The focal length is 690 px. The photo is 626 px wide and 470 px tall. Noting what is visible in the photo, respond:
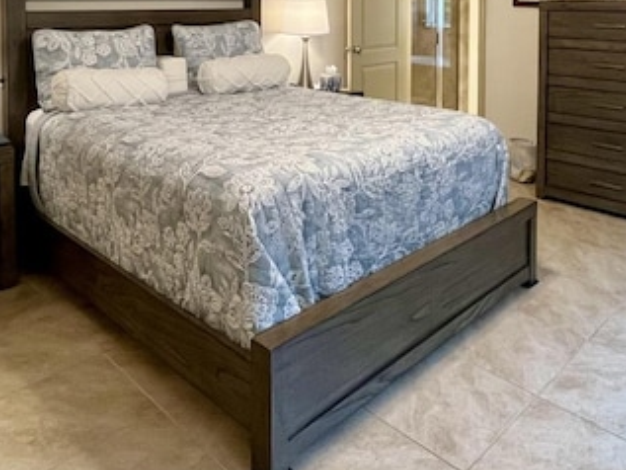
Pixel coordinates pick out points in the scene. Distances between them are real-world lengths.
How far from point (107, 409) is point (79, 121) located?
1354 mm

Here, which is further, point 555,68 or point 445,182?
point 555,68

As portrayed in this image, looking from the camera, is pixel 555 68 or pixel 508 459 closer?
pixel 508 459

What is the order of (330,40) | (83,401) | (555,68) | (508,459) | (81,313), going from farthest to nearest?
(330,40)
(555,68)
(81,313)
(83,401)
(508,459)

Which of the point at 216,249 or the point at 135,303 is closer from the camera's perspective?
the point at 216,249

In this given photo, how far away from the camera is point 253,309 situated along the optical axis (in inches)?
80.3

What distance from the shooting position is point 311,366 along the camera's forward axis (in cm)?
210

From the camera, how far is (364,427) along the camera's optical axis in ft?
7.63

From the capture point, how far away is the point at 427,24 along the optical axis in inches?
270

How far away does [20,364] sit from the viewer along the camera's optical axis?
2.81 meters

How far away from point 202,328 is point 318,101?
1725mm

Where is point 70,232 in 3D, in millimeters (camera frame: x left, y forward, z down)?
(1055, 3174, -27)

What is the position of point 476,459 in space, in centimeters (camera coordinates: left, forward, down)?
(-51, 213, 68)

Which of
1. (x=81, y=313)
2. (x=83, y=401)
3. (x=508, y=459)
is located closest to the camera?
(x=508, y=459)

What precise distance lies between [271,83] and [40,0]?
4.32ft

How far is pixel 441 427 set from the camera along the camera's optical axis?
2.30 meters

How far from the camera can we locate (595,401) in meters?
2.36

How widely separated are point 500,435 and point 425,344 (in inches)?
18.8

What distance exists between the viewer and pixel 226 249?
6.89ft

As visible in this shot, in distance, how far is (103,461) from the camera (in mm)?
2236

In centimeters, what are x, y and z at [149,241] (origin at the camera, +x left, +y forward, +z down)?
(57, 250, 1)

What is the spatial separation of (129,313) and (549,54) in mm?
3084

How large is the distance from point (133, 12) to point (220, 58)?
550 millimetres
